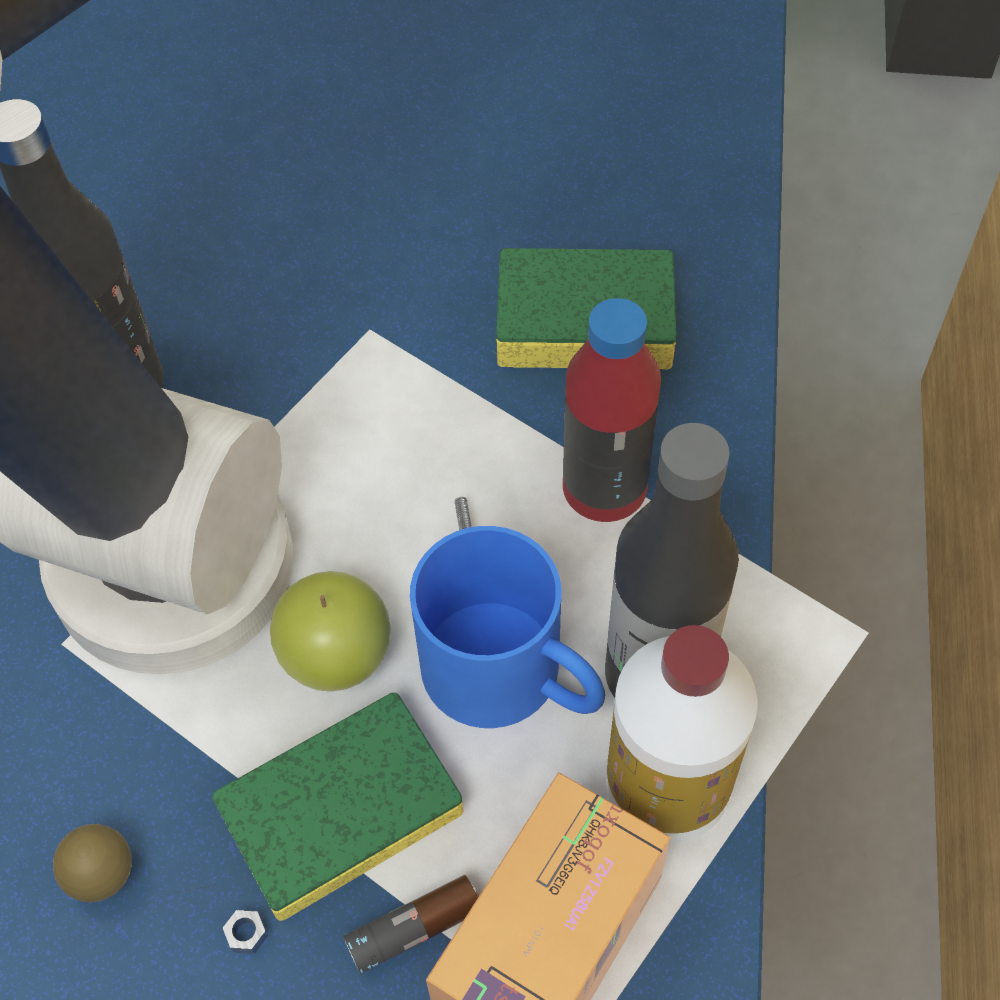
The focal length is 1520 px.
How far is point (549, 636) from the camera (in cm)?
78.8
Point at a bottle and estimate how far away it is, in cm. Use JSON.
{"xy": [674, 550], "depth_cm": 70.8}
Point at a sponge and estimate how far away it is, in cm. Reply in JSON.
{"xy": [338, 805], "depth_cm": 80.1}
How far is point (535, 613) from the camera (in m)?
0.870
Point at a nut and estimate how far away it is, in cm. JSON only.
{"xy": [237, 922], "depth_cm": 78.8}
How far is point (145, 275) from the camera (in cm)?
102.1
